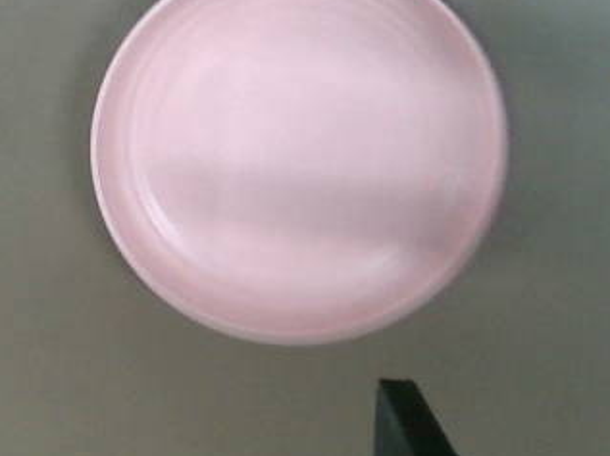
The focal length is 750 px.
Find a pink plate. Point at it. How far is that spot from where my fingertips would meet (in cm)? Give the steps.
Where the fingertips would meet: pixel (157, 419), depth ≈ 16.4 cm
Pink plate: pixel (299, 127), depth ≈ 37.8 cm
Ahead = object depth - fingertip depth = 37.8 - 16.4 = 21.4 cm
Right of the fingertips ≈ 5.8 cm
Down from the fingertips ≈ -6.7 cm
Distance = √(ahead² + right² + down²) = √(21.4² + 5.8² + (-6.7)²) = 23.2 cm
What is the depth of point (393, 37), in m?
0.36
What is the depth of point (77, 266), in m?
0.41
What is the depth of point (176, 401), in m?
0.43
